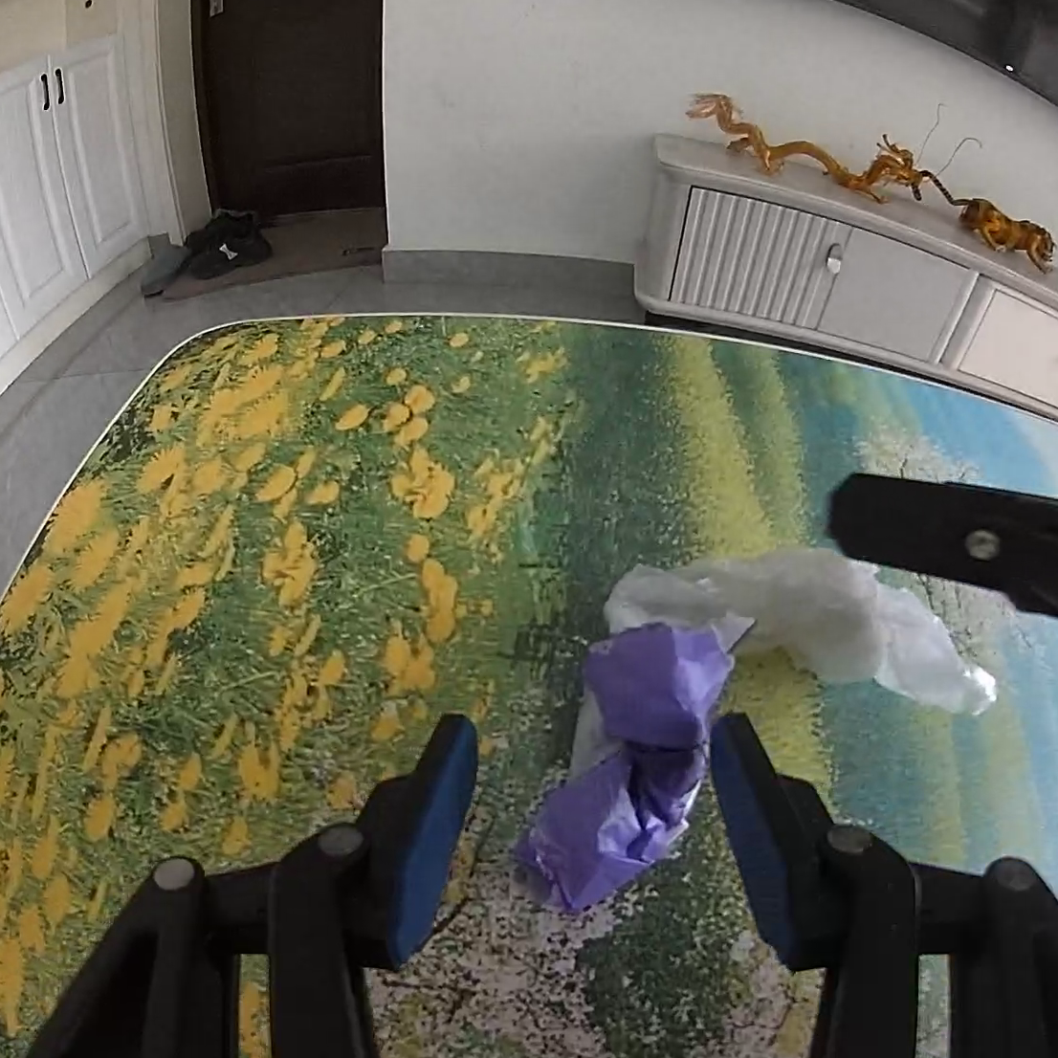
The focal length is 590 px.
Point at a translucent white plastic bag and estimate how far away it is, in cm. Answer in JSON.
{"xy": [812, 604], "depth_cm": 15.1}
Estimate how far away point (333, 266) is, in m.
1.326
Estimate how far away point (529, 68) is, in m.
0.852
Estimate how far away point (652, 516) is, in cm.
20.3
